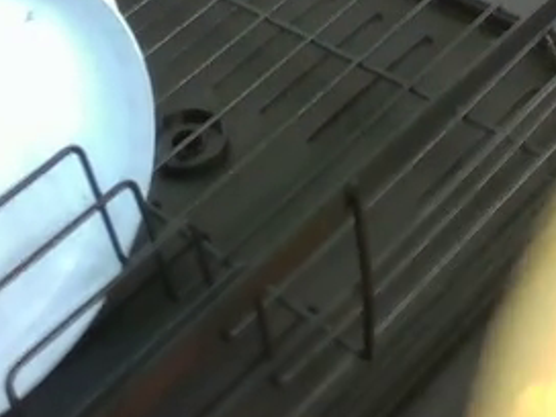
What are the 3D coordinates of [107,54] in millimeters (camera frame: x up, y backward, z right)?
(58, -462, -64)

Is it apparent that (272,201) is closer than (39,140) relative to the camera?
No

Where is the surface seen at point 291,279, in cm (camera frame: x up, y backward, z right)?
(-3.0, -52.3, 0.6)

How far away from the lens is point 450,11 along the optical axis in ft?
2.09

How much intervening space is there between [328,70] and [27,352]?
233 millimetres

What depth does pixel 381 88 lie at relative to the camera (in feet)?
1.98

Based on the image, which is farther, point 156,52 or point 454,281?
point 156,52

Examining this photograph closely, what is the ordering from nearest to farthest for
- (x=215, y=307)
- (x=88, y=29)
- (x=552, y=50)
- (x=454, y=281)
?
1. (x=215, y=307)
2. (x=88, y=29)
3. (x=454, y=281)
4. (x=552, y=50)

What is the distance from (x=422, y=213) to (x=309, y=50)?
133 mm

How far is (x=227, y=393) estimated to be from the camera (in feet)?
1.60

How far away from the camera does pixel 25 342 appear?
48.0 cm

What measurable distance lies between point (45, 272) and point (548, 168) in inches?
8.93

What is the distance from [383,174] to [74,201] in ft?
0.45

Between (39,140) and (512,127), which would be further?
(512,127)

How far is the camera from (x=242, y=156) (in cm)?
58.3

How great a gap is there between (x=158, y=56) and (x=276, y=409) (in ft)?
0.76

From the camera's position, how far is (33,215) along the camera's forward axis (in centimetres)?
46.9

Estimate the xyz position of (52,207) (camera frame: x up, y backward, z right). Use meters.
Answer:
(0.000, -0.474, -0.087)

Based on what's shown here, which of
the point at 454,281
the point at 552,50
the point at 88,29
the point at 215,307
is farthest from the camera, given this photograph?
the point at 552,50

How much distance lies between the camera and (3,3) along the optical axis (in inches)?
16.68

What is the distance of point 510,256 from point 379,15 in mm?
176

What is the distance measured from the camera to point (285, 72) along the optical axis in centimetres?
61.9

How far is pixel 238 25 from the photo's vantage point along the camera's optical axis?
647 millimetres
